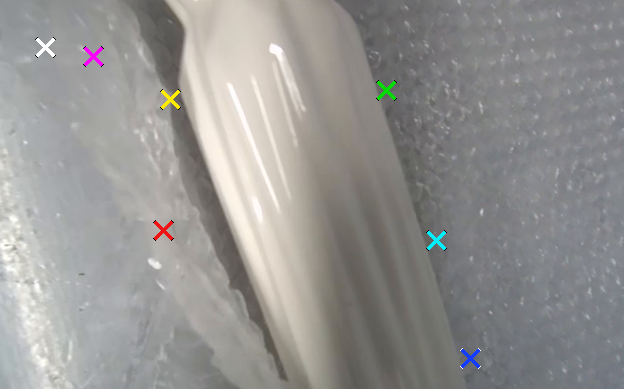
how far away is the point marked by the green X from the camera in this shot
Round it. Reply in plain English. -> 18 centimeters, roughly.
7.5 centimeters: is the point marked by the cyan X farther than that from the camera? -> yep
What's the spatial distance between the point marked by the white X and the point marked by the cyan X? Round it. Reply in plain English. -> Close to 18 centimeters.
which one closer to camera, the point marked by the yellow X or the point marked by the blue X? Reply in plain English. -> The closer one is the point marked by the yellow X.
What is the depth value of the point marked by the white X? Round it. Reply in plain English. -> Depth: 13 centimeters.
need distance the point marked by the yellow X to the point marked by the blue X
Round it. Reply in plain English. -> About 18 centimeters, straight-line.
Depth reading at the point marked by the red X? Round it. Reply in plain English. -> Its depth is about 14 centimeters.
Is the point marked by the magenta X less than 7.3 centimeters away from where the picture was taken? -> nope
